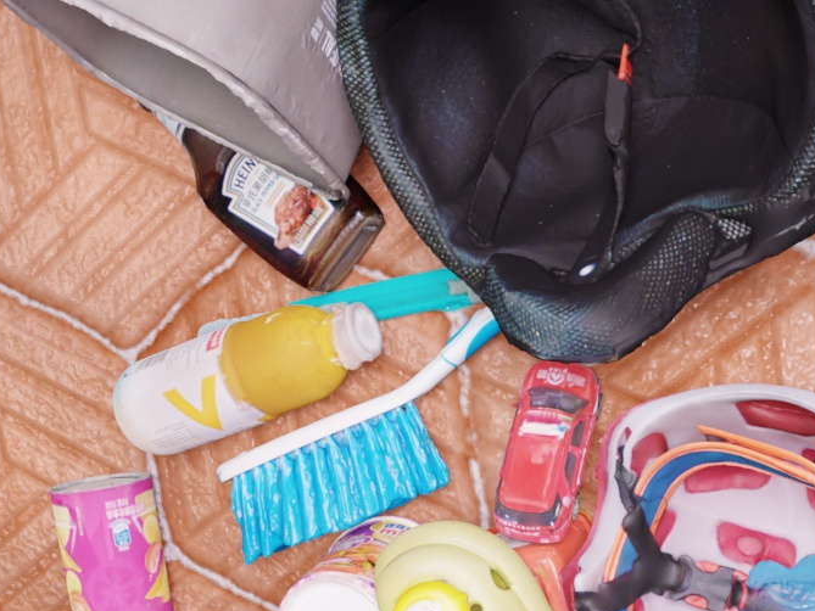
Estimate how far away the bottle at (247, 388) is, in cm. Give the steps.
Edge pixels: (116, 422), (378, 324)
True size ≈ 18.4 cm
Apparent size = √((378 − 116)² + (422 − 324)²) = 280 px
Focal length ≈ 1120 px
Depth = focal length × true size / apparent size = 1120 × 18.4 / 280 = 73.6 cm
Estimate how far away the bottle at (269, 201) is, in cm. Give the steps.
Edge pixels: (153, 111), (356, 263)
True size ≈ 16.5 cm
Apparent size = √((356 − 153)² + (263 − 111)²) = 254 px
Depth = focal length × true size / apparent size = 1120 × 16.5 / 254 = 72.8 cm
